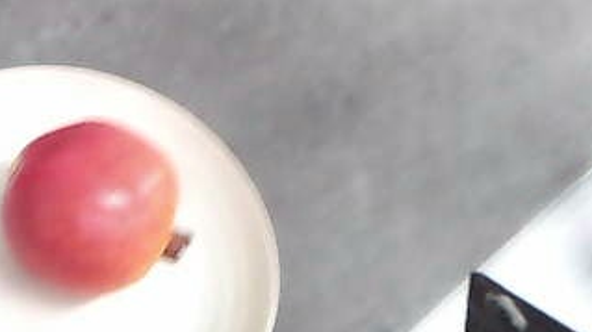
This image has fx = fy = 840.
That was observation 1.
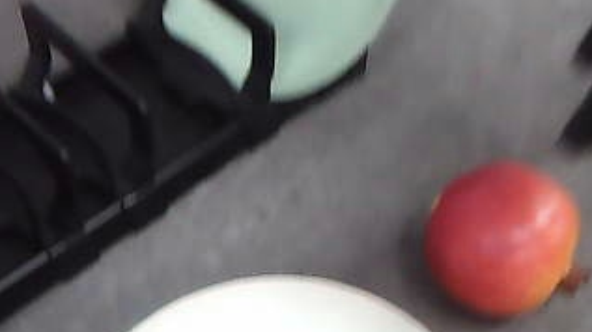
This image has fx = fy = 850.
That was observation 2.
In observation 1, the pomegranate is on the left.
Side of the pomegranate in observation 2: right.
